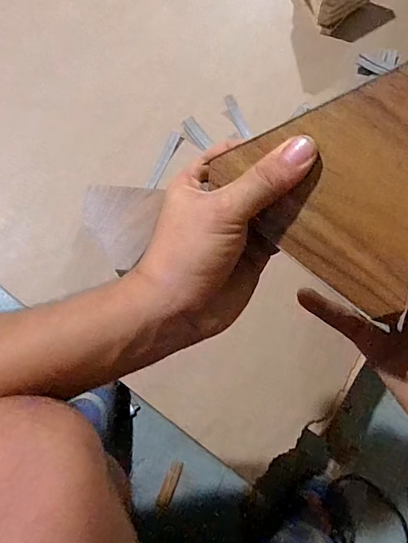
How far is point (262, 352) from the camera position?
1.935ft

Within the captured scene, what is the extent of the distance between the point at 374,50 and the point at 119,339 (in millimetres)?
838

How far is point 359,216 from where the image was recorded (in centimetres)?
23.8

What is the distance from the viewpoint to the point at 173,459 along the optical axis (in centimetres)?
64.1

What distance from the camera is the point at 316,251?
252 mm

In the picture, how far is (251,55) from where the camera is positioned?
2.472ft

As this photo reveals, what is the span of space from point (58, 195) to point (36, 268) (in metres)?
0.118

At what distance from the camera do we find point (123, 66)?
728 mm

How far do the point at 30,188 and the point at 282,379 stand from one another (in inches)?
18.86

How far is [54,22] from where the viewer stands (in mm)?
735

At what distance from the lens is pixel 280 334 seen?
0.599m

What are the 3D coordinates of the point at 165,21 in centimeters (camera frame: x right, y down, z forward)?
(-7.6, -48.8, 75.5)

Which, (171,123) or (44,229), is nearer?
(44,229)

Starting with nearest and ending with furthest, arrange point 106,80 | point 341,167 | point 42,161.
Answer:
point 341,167
point 42,161
point 106,80

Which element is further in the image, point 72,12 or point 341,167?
point 72,12

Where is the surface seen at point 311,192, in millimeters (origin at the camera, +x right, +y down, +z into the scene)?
(65, -48, 244)

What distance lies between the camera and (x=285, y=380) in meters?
0.585

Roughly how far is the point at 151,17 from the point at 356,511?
0.924 meters

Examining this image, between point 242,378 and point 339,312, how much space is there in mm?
283

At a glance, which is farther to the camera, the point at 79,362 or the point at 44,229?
the point at 44,229

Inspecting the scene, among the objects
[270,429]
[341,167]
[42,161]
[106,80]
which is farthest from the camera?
[106,80]

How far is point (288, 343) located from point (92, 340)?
1.318ft

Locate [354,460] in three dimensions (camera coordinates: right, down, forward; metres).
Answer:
(0.236, 0.296, 0.661)
